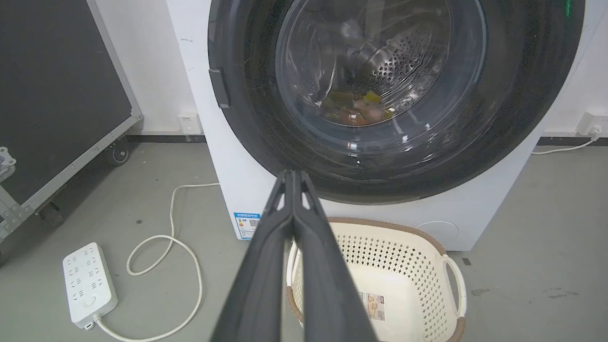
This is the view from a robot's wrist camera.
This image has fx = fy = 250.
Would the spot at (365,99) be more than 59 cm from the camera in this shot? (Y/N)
N
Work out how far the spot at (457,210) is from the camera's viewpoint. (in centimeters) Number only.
54.1
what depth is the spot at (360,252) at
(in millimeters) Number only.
612
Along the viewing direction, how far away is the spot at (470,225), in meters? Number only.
0.565
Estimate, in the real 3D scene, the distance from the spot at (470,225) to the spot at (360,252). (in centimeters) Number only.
26.0
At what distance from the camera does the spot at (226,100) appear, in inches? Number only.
15.2
